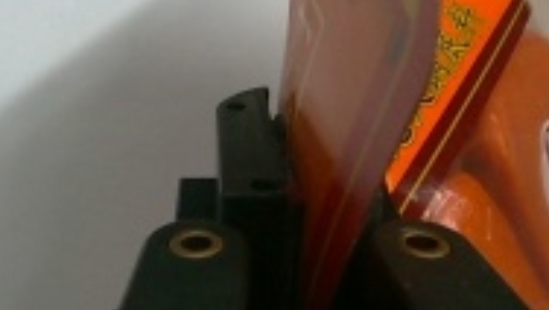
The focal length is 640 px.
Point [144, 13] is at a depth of 0.25 metres.
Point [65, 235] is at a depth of 0.19 metres.
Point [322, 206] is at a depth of 0.08 metres.
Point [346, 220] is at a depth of 0.08 metres.
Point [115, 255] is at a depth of 0.20 metres.
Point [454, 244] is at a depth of 0.08 metres.
